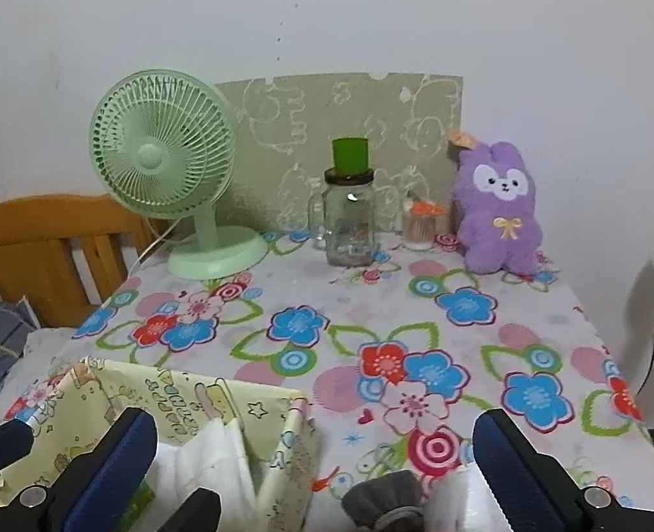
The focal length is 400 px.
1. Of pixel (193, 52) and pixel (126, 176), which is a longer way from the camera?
Pixel (193, 52)
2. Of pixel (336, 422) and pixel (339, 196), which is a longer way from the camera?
Pixel (339, 196)
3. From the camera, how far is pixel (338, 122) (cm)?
64.4 cm
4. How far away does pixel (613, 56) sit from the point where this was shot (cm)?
49.6 cm
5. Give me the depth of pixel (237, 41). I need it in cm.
59.0 cm
